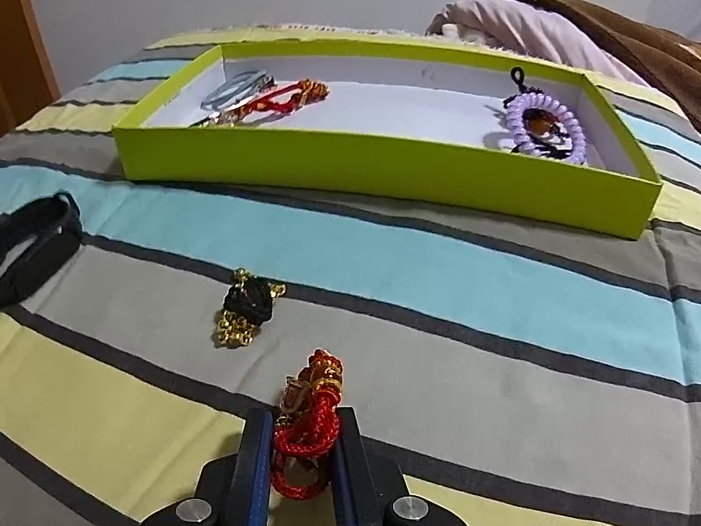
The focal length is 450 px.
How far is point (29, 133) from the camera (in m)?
0.320
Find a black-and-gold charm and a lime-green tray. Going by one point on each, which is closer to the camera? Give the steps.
Black-and-gold charm: pixel (248, 304), depth ~ 15.8 cm
Lime-green tray: pixel (158, 146), depth ~ 21.4 cm
Compare the depths: 15.8 < 21.4
Closer to the camera: black-and-gold charm
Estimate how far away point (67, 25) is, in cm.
102.2
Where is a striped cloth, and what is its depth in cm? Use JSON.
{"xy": [614, 394], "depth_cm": 12.8}
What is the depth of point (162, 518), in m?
0.071
